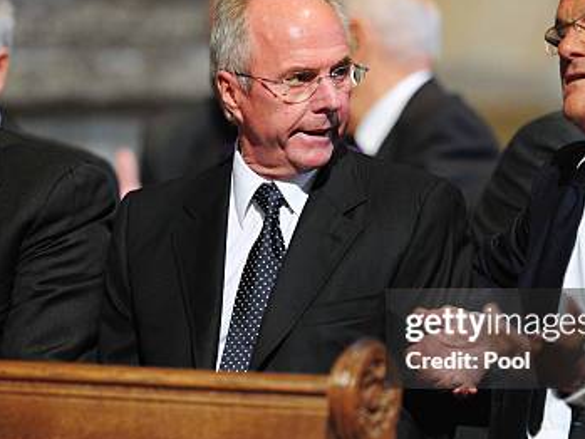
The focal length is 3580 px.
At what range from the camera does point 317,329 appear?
765cm

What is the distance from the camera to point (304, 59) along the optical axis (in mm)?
7970

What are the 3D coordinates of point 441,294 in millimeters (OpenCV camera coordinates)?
(324, 162, 7764)

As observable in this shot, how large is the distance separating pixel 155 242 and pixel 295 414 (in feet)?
6.43

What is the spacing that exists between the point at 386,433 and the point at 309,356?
153cm

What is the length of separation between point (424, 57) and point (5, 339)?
15.0ft

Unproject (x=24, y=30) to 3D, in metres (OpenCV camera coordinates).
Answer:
(-1.13, -0.80, 15.09)

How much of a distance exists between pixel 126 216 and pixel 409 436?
3.62ft

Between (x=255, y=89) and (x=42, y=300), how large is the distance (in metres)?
0.68

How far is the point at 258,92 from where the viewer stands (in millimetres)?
8036

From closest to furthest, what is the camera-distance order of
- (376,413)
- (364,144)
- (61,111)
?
(376,413) < (364,144) < (61,111)

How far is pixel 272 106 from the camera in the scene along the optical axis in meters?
7.98

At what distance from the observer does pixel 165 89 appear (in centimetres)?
1537

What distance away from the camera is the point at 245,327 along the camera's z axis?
7749 millimetres

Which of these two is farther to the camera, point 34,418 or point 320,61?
point 320,61

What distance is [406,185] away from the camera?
7.98m

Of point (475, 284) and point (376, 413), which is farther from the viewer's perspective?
point (475, 284)

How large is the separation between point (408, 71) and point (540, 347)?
226 inches

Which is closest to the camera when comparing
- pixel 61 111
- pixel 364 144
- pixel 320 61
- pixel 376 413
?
pixel 376 413

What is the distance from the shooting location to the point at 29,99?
1505 centimetres

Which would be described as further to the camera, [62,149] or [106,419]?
[62,149]

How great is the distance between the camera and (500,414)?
740cm

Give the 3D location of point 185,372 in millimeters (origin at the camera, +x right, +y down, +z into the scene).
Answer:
(-188, 269, 6283)
